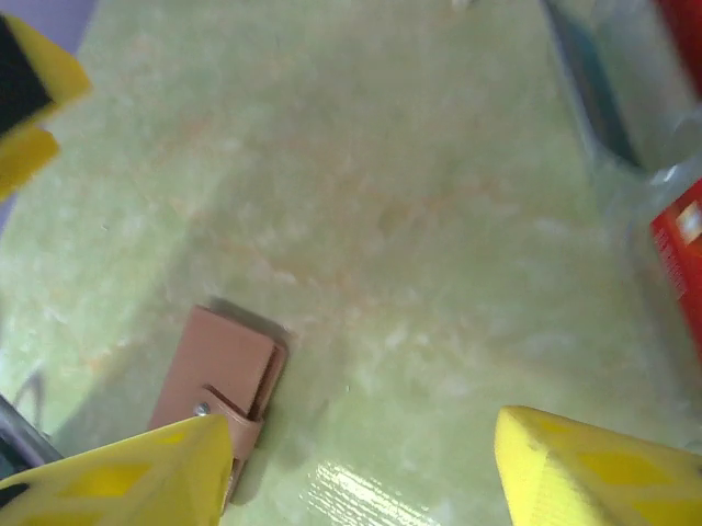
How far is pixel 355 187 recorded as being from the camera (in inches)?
10.22

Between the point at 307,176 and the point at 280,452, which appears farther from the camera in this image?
the point at 307,176

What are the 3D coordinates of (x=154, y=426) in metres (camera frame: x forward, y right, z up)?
(0.269, -0.127, -0.104)

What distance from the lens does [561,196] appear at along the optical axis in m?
0.203

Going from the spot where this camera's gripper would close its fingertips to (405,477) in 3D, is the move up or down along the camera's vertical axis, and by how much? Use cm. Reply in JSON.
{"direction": "down", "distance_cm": 6.7}

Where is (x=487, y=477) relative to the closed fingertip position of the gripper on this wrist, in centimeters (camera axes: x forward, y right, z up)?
(9.6, 5.8, -5.9)

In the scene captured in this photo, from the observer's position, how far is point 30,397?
0.369m

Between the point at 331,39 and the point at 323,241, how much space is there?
0.148 metres

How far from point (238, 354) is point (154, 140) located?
0.226 m

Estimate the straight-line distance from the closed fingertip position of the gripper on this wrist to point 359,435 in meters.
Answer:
0.139

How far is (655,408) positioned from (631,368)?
16 millimetres

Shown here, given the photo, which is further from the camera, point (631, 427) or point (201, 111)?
point (201, 111)

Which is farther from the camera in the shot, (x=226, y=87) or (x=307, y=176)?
(x=226, y=87)

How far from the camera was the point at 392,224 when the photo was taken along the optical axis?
9.54 inches

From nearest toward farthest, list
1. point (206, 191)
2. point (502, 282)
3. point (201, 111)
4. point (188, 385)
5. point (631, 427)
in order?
point (631, 427) < point (502, 282) < point (188, 385) < point (206, 191) < point (201, 111)

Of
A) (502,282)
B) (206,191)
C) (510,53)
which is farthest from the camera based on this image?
(206,191)

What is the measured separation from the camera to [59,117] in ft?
1.525

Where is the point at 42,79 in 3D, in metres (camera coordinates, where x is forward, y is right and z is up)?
(0.172, -0.127, 0.075)

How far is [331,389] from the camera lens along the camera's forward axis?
0.235m

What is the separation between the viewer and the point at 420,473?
20.2 cm

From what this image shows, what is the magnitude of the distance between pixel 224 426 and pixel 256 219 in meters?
0.215

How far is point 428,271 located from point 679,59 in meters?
0.138

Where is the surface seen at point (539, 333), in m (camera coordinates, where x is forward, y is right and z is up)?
(0.194, 0.084, -0.032)

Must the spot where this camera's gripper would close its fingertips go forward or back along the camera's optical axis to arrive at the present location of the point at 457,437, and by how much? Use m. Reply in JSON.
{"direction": "forward", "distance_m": 0.106}

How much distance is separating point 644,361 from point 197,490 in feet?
0.577

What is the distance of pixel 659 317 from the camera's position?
6.85 inches

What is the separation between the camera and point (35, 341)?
38.5 centimetres
